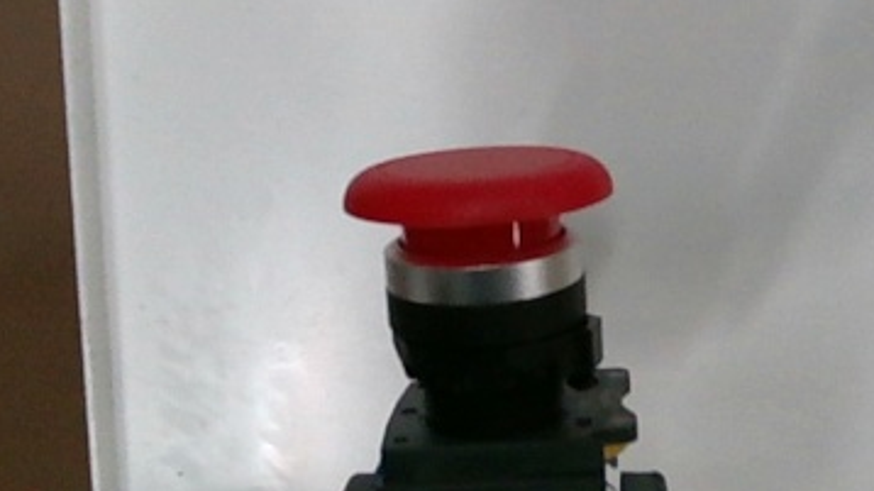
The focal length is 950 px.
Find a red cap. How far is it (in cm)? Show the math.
Location: (472, 208)
Endpoints: (345, 206), (587, 206)
Size in the image = 587 - 345 = 242 px
Physical size ≈ 3.5 cm
Depth = focal length * physical size / size in the image = 950 * 3.5 / 242 = 13.7 cm
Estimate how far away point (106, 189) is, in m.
0.212
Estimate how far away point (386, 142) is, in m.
0.223
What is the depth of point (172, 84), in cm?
21.8
